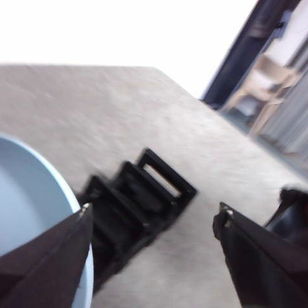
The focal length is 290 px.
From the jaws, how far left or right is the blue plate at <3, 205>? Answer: left 0.134 meters
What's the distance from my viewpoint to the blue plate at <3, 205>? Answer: 0.258 meters
